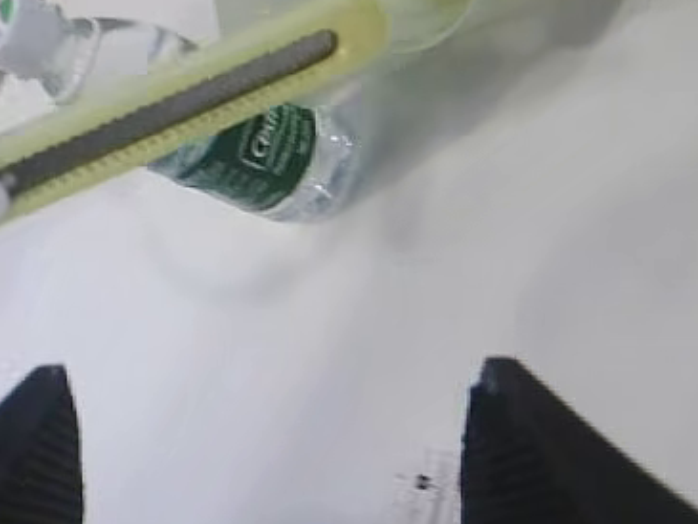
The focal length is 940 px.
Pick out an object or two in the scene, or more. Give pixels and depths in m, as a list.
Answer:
- pale yellow utility knife (138,121): 0.170 m

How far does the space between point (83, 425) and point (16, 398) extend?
0.469m

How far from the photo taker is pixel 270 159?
0.412 meters

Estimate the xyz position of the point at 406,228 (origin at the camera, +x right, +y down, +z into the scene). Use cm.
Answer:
(2.5, -1.5, 41.7)

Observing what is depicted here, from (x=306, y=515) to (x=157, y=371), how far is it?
0.471 feet

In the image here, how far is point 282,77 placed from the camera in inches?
6.71

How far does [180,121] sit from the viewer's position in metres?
0.171

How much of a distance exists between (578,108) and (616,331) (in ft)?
0.300

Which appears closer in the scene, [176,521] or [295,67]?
[295,67]

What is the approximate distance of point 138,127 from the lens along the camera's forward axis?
0.560 feet

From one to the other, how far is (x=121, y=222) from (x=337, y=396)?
235mm

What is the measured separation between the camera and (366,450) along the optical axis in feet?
1.307

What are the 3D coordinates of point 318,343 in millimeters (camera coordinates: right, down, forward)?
(-14, 37, 435)

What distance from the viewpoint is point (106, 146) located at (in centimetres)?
17.1

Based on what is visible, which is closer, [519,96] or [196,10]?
[519,96]

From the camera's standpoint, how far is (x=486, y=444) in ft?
0.363

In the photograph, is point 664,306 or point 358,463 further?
point 358,463

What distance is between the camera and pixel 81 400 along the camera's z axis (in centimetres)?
56.1
